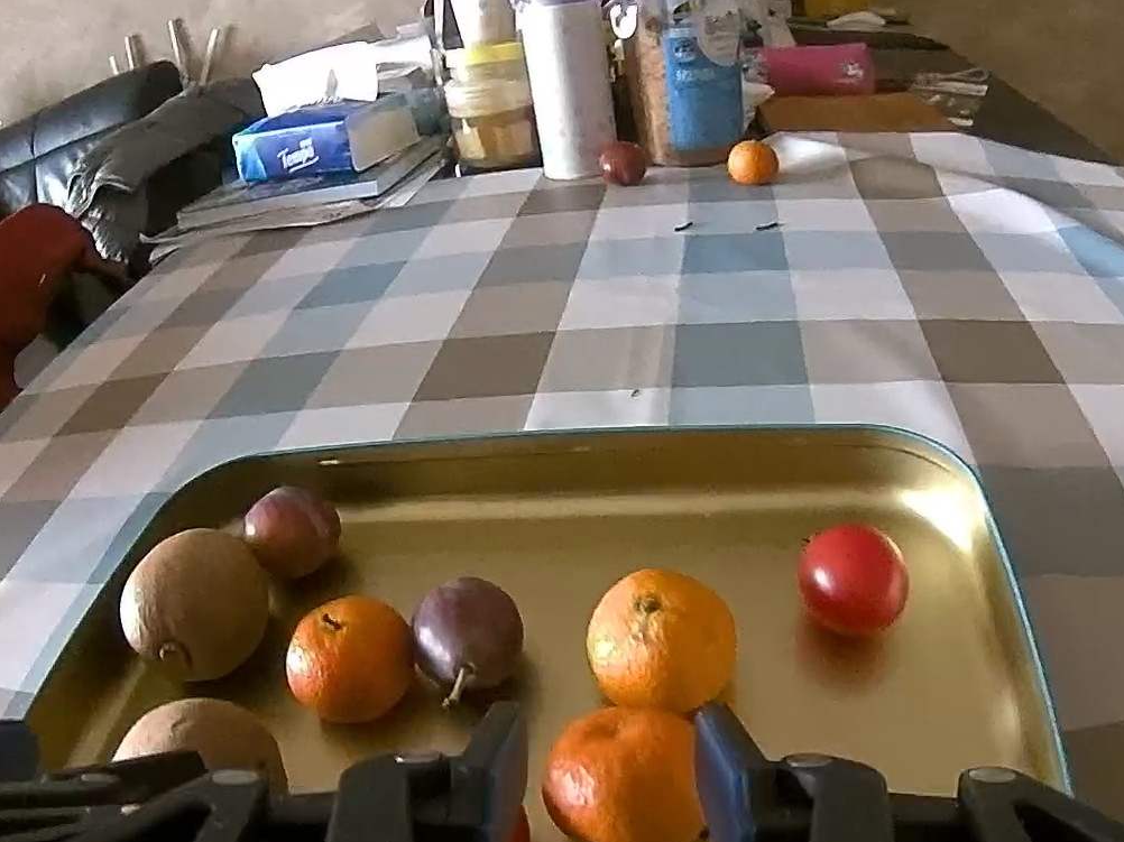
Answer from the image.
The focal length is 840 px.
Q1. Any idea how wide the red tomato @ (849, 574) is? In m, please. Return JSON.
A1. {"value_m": 0.034}

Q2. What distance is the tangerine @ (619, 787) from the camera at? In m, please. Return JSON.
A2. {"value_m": 0.194}

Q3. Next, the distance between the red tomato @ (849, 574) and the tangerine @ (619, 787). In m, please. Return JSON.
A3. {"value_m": 0.102}

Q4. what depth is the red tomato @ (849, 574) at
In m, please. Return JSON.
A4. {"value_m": 0.250}

